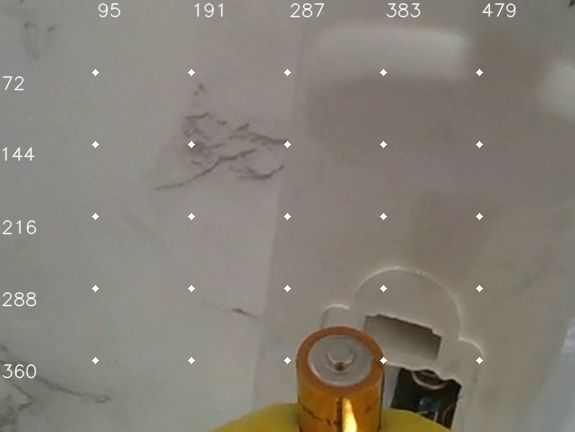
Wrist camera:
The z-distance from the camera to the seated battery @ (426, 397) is eleven centimetres.
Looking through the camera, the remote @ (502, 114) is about nine centimetres away.
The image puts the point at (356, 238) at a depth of ten centimetres.
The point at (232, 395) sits fourteen centimetres from the camera.
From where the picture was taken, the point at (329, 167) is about ten centimetres away.
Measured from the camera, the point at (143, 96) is thirteen centimetres away.
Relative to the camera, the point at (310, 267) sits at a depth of eleven centimetres.
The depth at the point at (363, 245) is ten centimetres.
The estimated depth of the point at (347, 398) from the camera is eight centimetres.
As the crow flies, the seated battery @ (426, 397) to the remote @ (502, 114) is five centimetres.
